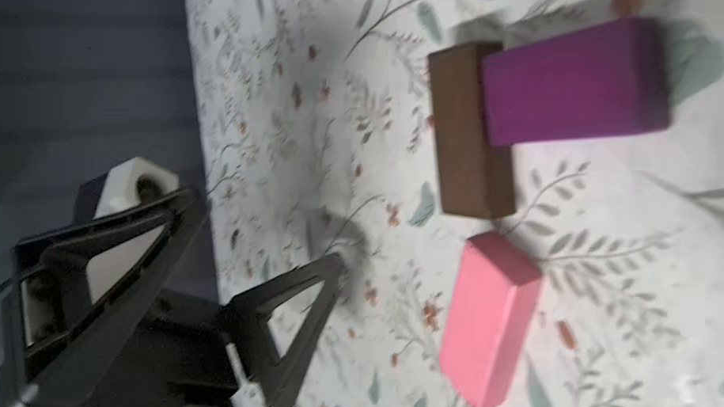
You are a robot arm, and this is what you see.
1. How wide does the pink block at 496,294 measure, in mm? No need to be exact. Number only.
32
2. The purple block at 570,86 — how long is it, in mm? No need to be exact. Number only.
59
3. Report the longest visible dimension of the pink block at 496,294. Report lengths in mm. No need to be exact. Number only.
62
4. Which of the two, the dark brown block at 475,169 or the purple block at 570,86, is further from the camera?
dark brown block
